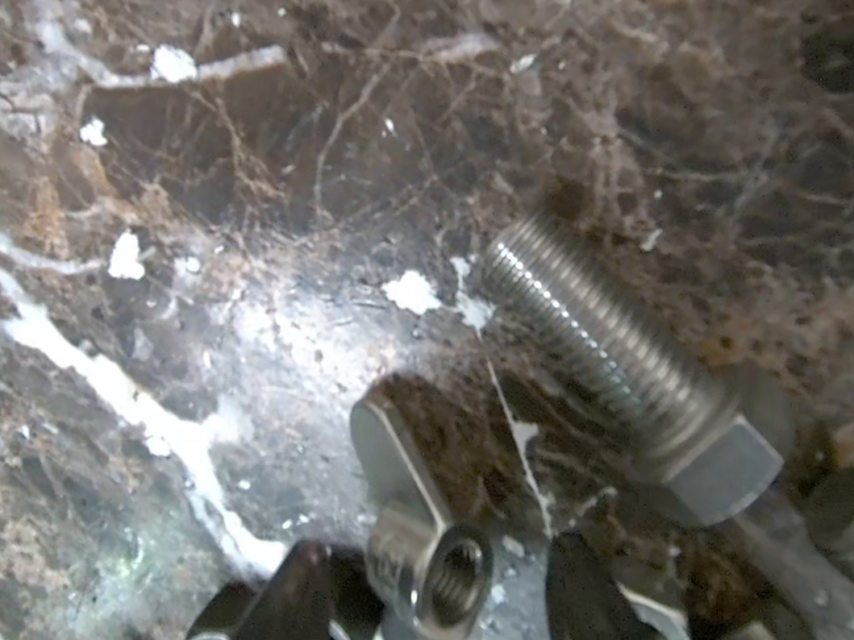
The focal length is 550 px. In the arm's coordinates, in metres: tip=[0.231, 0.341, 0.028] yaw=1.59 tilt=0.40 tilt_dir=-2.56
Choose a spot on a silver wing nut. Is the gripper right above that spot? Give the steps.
Silver wing nut: at (433, 582)
Spot straight below the gripper: (435, 566)
Offset right in the picture ≈ -0.001 m
Offset up in the picture ≈ -0.003 m
Picture right, in the arm's axes = (cos(yaw), sin(yaw)) = (cos(1.59), sin(1.59)) = (-0.019, 1.000)
Picture up, in the arm's axes = (-sin(yaw), cos(yaw)) = (-1.000, -0.019)
Move = offset right · picture right + offset up · picture up = -0.001 · (-0.019, 1.000) + (-0.003) · (-1.000, -0.019) = (0.003, -0.001) m
Target = tip + move = (0.231, 0.341) + (0.003, -0.001) = (0.234, 0.340) m
Distance to move = √(0.003² + (-0.001)²) = 0.003 m
Lined up (within 0.02 m)? 0.003 < 0.02, so yes
